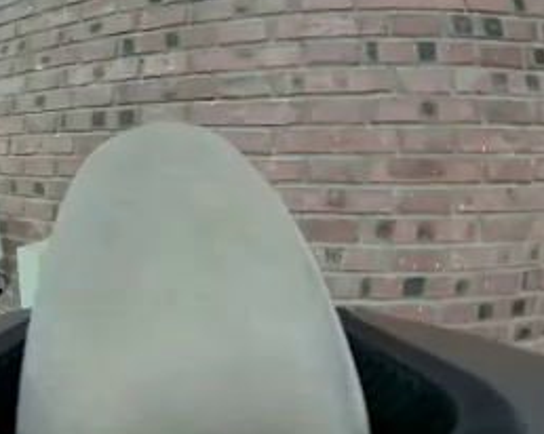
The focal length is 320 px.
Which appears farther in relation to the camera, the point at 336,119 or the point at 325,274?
the point at 325,274

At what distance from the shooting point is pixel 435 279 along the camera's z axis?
662 millimetres

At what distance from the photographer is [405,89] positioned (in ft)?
1.978

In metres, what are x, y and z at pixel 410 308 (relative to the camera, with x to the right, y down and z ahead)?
(0.289, 0.194, 0.675)

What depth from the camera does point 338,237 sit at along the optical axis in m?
0.659

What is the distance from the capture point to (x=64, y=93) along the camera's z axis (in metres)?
0.643

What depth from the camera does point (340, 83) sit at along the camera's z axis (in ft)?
1.993

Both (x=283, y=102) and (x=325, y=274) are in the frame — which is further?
(x=325, y=274)

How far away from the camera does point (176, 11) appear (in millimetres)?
596

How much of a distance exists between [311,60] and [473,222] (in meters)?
0.467

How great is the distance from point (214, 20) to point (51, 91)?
467 mm

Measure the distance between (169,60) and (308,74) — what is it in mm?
307

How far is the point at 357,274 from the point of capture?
0.670 metres

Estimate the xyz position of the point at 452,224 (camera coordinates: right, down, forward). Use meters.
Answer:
(0.366, 0.024, 0.642)

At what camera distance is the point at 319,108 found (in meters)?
0.618

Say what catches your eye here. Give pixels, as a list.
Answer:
- case (190, 331)

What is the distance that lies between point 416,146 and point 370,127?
0.329 ft
